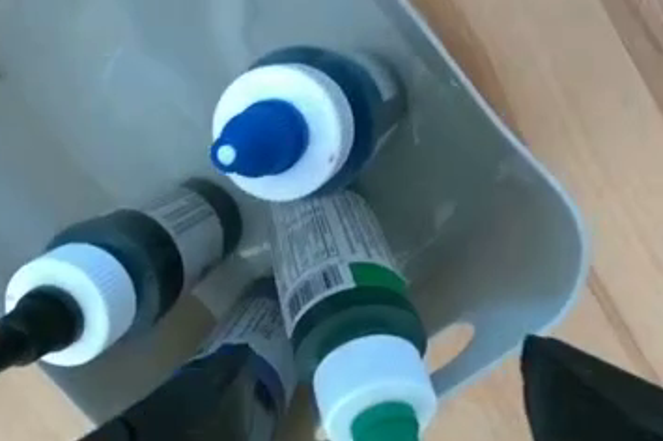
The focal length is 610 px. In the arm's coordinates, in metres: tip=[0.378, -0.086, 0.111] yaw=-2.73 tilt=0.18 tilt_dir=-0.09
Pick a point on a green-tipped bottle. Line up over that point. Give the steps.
Green-tipped bottle: at (359, 346)
Spot straight below the gripper: (391, 314)
Gap right in the picture ≈ -0.006 m
Gap up in the picture ≈ -0.004 m
Picture right, in the arm's axes = (cos(yaw), sin(yaw)) = (cos(-2.73), sin(-2.73)) = (-0.916, -0.400)
Picture up, in the arm's axes = (-sin(yaw), cos(yaw)) = (0.400, -0.916)
Move = gap right × picture right + gap up × picture up = -0.006 × (-0.916, -0.400) + (-0.004) × (0.400, -0.916) = (0.004, 0.006) m
Target = tip + move = (0.378, -0.086) + (0.004, 0.006) = (0.382, -0.080) m
Length of the move = √(0.004² + 0.006²) = 0.007 m
Lined up before the move (within 0.02 m)? 0.007 < 0.02, so yes
